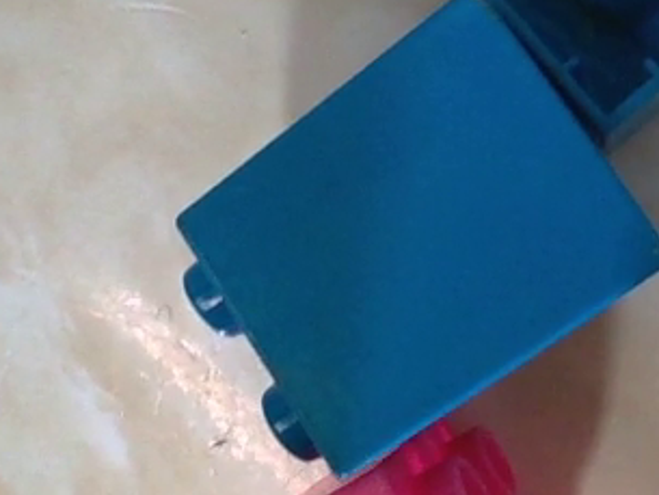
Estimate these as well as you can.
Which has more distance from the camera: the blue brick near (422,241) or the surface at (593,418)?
surface at (593,418)
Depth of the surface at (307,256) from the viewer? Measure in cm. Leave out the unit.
8.4
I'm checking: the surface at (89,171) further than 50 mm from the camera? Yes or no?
yes
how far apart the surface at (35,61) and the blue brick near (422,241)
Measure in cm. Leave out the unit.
7.9
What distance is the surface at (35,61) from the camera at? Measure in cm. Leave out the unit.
13.2
